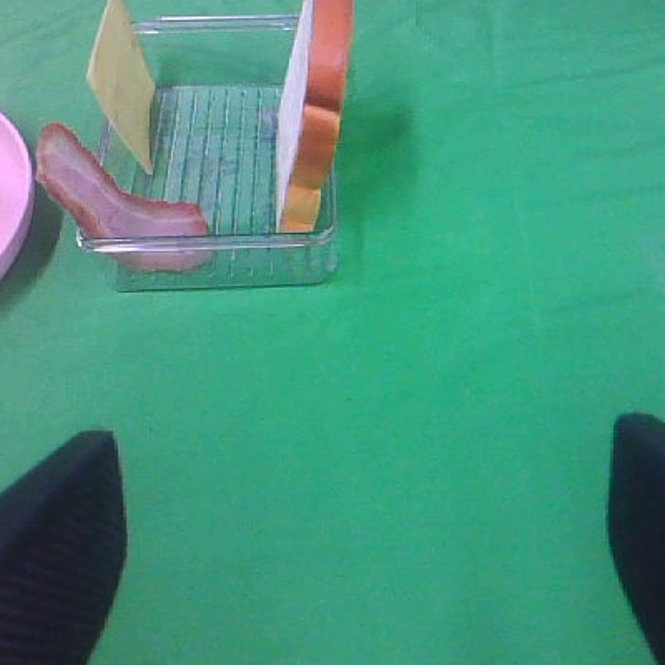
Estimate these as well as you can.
the bread at [315, 82] height off gripper centerline, wrist view ... Up 0.01 m
